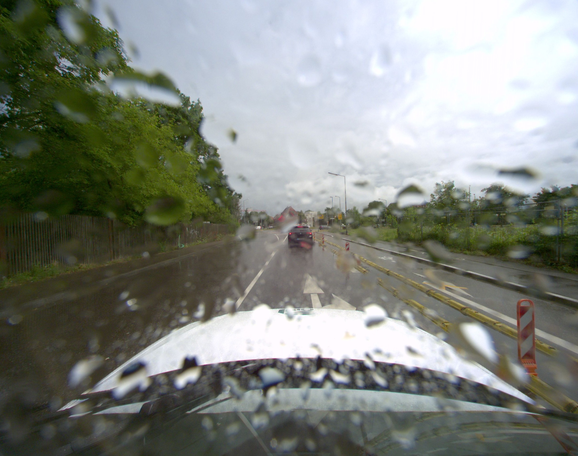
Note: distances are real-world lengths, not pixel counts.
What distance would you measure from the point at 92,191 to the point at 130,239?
317 centimetres

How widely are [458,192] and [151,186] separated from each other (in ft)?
78.2

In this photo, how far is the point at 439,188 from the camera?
21.3m

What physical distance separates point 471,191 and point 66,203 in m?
29.1

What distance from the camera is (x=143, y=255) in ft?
38.6

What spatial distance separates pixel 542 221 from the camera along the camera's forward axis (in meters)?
6.97

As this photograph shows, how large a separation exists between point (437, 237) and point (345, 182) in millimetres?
19821

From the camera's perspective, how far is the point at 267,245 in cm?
1773

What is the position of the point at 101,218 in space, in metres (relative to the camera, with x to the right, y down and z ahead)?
(-8.49, -0.34, 9.58)

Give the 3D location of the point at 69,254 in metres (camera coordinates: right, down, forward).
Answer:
(-8.25, 1.01, 7.97)

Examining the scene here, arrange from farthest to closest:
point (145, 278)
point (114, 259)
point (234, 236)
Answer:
point (234, 236), point (145, 278), point (114, 259)

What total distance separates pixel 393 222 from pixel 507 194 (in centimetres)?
2257

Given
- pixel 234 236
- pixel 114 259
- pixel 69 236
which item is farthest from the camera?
pixel 234 236

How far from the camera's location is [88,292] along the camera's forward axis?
5.66 m

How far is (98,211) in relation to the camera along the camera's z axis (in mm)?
10819

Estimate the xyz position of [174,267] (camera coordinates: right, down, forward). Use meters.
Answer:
(-8.83, 2.98, 16.07)

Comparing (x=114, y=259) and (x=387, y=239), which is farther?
(x=387, y=239)

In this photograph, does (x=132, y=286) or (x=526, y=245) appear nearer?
(x=526, y=245)

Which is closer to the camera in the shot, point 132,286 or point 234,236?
point 132,286

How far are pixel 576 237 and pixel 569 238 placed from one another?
13cm

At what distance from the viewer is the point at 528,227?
24.0 ft

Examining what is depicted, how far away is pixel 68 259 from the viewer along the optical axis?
313 inches

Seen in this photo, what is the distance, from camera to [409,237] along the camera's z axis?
15.2 m
